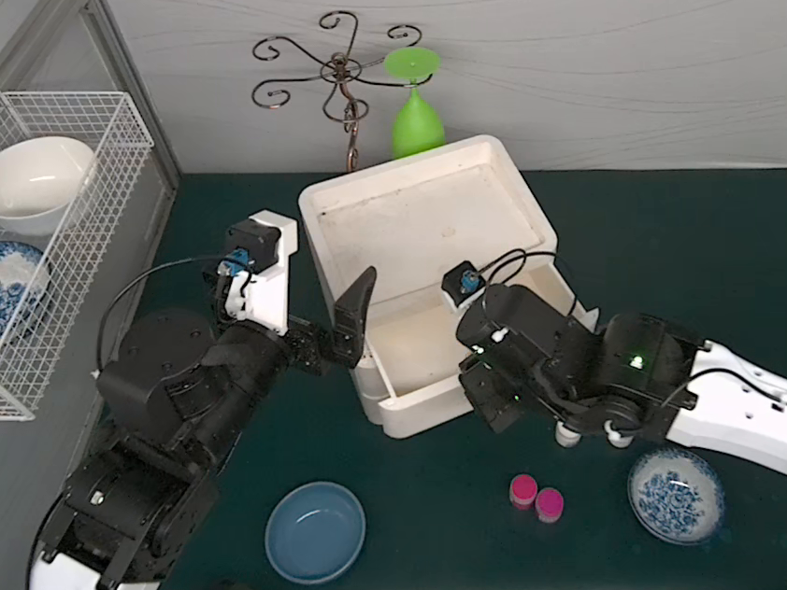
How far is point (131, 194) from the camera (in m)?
0.767
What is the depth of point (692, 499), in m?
0.854
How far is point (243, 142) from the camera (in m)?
1.205
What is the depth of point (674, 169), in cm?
123.7
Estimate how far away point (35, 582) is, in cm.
42.5
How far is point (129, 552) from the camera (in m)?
0.425
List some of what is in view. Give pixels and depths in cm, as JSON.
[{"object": "white bowl in basket", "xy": [30, 185], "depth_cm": 74.7}, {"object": "plain blue bowl", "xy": [315, 532], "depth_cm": 82.1}]
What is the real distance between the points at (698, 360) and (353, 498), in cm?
51.7
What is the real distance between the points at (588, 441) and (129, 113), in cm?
69.7
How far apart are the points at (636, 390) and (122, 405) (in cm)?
33.0
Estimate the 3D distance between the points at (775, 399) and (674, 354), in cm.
7.0
